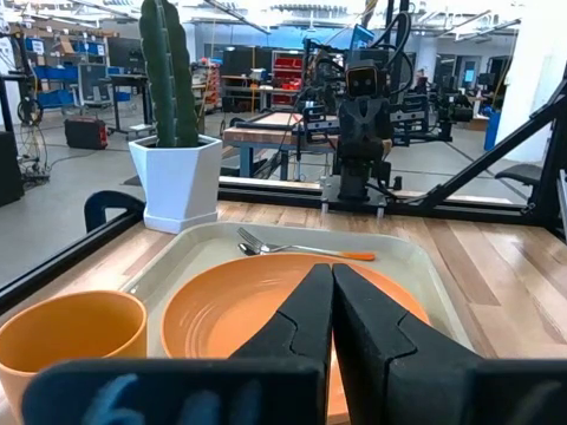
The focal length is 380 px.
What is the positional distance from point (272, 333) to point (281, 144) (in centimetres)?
173.2

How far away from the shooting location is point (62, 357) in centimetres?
24.9

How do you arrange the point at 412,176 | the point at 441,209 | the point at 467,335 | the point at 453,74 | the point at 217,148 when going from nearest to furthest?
the point at 467,335 → the point at 217,148 → the point at 441,209 → the point at 412,176 → the point at 453,74

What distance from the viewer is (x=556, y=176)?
0.661 metres

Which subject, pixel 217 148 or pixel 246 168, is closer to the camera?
pixel 217 148

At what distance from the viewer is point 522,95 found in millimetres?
3698

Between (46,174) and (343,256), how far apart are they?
4.363 metres

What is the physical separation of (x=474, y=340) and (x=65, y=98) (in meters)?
5.761

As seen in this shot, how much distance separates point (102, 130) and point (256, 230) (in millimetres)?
5279

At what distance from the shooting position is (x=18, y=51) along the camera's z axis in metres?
4.176

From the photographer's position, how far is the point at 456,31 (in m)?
4.252

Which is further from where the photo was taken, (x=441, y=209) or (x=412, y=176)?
(x=412, y=176)

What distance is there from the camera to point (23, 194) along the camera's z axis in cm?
345.5

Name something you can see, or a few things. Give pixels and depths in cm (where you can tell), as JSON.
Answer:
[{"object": "plate", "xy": [239, 312], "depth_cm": 41.0}, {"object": "fork", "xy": [302, 249]}, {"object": "cup", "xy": [70, 346], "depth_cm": 25.3}]

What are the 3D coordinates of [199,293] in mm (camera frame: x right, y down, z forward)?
(-91, 87, 415)

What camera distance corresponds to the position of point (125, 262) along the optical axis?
0.524 metres

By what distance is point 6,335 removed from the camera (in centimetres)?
21.8

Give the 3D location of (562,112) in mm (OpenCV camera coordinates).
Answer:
(479, -171, 632)
